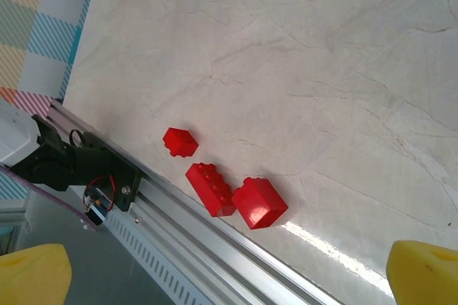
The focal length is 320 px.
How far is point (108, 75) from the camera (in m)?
0.583
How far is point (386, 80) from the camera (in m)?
0.269
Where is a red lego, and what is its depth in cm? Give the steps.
Pixel: (213, 192)
Opposite edges: (196, 163), (229, 214)
Size in the image = sqrt((229 - 196)**2 + (214 - 163)**2) = 61 px
Physical size ~ 6.8 cm
Depth = focal length * physical size / size in the image = 320 * 6.8 / 61 = 35.7 cm
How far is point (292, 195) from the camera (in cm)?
31.3
